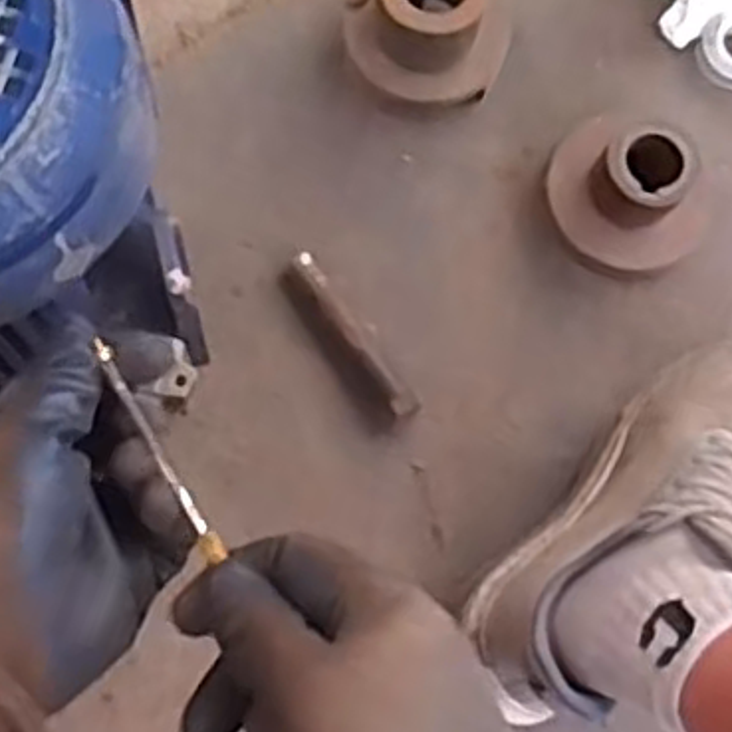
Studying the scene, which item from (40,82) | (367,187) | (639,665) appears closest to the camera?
(40,82)

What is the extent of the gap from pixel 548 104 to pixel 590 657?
1.412ft

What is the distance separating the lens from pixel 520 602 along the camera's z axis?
0.75 meters

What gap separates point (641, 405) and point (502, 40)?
0.969ft

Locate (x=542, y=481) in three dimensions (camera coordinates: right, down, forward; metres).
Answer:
(0.123, 0.080, 0.865)

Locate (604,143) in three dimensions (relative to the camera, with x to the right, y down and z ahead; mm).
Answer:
(172, -162, 879)

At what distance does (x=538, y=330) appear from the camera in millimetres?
896

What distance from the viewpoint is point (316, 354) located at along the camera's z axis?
2.893 ft

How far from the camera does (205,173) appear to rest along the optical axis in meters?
0.90

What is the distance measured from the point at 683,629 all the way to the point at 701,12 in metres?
0.50

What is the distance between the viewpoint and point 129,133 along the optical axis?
470 millimetres

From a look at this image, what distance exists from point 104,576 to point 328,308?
45.0 cm

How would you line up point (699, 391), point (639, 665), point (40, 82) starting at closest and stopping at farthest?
point (40, 82), point (639, 665), point (699, 391)

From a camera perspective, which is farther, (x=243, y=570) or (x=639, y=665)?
(x=639, y=665)

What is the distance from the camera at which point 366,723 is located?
36.8 centimetres

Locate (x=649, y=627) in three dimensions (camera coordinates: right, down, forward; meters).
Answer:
(0.157, 0.145, 0.695)

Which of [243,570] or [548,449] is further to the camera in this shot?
[548,449]

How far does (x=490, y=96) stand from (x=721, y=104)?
17.9 centimetres

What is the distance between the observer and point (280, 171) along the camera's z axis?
900 millimetres

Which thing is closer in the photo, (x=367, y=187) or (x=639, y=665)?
(x=639, y=665)

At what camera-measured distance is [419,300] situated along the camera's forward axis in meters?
0.90

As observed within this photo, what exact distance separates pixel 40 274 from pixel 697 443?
1.547ft

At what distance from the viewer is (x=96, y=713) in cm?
80.5
